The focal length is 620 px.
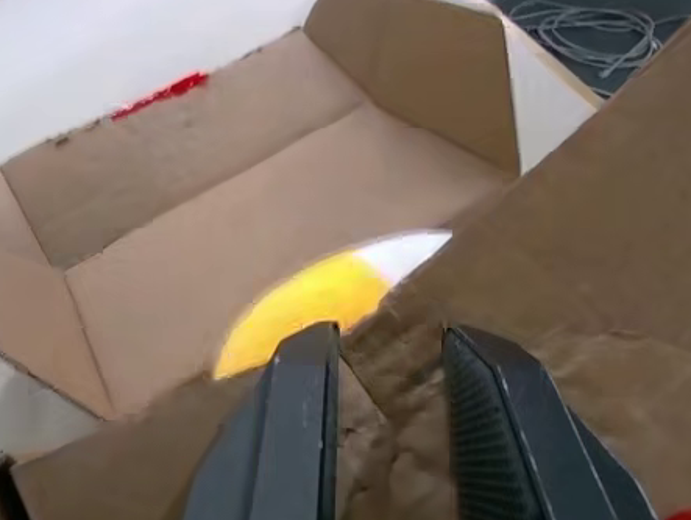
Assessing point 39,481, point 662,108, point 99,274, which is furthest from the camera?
point 99,274

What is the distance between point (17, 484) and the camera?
8.2cm

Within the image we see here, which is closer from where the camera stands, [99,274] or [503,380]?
[503,380]

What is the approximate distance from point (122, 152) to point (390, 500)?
0.194 meters

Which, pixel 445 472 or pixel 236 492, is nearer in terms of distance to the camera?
pixel 236 492

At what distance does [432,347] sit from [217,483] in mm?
53

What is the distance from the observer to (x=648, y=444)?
9.3cm

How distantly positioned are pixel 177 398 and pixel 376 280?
0.058 m

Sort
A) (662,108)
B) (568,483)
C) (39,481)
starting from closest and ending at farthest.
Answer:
(568,483), (39,481), (662,108)

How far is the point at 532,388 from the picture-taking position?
0.074 meters

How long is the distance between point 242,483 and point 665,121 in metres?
0.099

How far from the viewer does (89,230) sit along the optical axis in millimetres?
218

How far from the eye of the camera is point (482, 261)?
0.112 meters

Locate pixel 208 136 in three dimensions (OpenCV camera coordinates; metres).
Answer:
(-0.053, -0.048, 0.243)

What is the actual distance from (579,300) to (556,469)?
0.176 feet

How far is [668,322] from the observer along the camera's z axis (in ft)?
0.343

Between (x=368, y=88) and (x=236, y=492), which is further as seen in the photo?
(x=368, y=88)

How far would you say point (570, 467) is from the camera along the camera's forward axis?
62mm

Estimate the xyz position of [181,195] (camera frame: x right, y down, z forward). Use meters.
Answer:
(-0.060, -0.023, 0.228)

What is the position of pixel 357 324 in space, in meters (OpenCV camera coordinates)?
(0.002, 0.012, 0.111)

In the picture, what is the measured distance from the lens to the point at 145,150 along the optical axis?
240 millimetres

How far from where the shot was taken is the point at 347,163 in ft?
0.767

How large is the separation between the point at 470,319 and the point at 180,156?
6.41 inches
